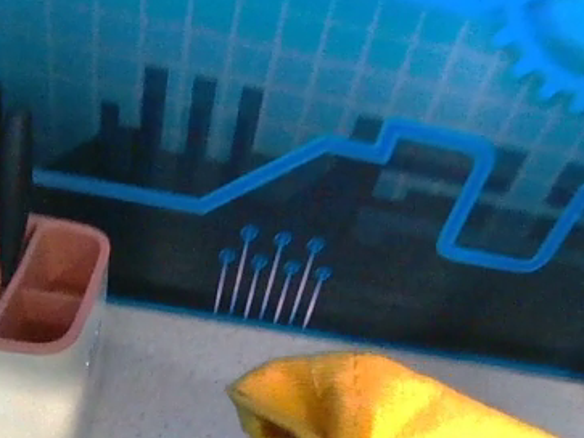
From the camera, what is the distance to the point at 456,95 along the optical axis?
569 mm

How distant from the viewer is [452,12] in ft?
1.712

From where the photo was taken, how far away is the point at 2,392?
0.461 metres

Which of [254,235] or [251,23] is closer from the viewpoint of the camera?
[251,23]

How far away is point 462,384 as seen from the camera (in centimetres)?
74.5

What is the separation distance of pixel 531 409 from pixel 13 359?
58.8 centimetres

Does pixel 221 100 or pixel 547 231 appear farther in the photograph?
pixel 547 231

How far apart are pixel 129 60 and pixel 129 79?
18 millimetres

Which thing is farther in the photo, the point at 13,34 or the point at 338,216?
the point at 338,216

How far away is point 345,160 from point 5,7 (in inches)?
12.63

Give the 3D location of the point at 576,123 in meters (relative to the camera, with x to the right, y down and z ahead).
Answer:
(0.268, -0.090, 0.582)

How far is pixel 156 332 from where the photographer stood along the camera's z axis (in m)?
0.707

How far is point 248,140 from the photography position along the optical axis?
608 mm

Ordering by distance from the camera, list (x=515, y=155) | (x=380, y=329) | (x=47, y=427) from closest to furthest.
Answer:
(x=47, y=427), (x=515, y=155), (x=380, y=329)

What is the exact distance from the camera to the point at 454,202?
25.35 inches

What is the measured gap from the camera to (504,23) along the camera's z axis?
526 millimetres

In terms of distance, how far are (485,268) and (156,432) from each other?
39.7 cm

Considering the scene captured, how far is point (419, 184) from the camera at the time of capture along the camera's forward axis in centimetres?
63.2

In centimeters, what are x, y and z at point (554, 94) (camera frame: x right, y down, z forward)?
(23.8, -11.3, 56.4)

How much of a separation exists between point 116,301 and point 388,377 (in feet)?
2.203

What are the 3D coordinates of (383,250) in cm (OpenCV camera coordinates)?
(10.2, 3.5, 68.9)

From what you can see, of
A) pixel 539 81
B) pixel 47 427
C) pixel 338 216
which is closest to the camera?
pixel 47 427

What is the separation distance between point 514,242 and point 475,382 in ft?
0.629
